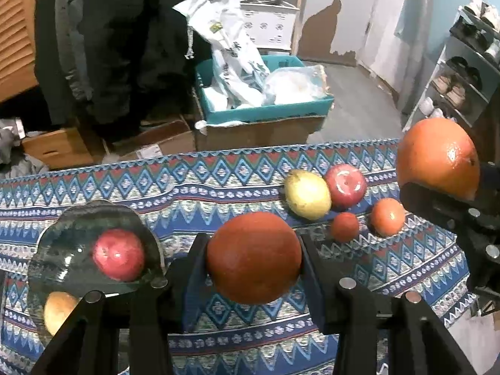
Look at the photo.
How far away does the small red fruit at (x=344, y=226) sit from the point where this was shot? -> 0.310 m
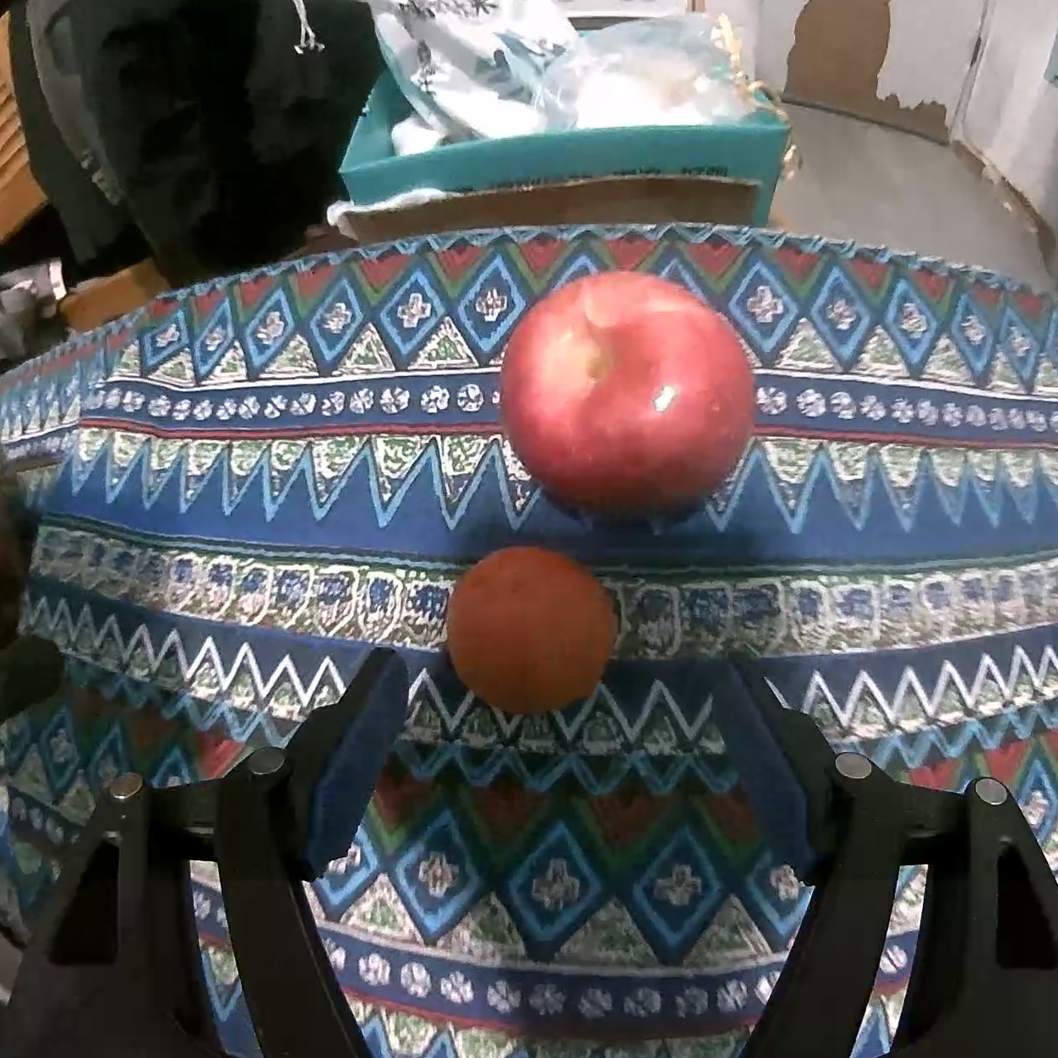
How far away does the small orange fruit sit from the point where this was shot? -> 0.124 m
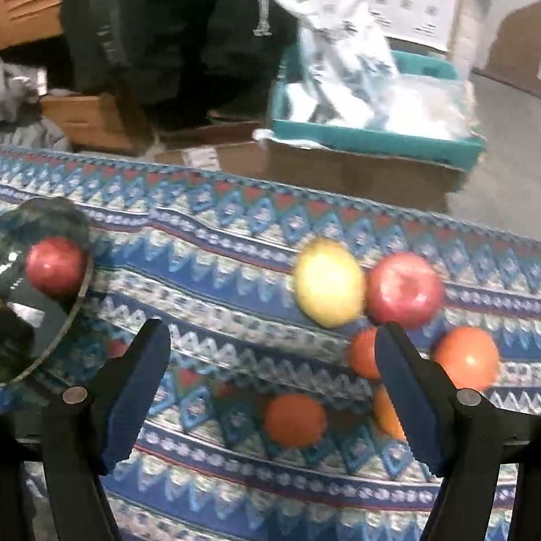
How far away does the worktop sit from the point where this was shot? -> 0.227 m
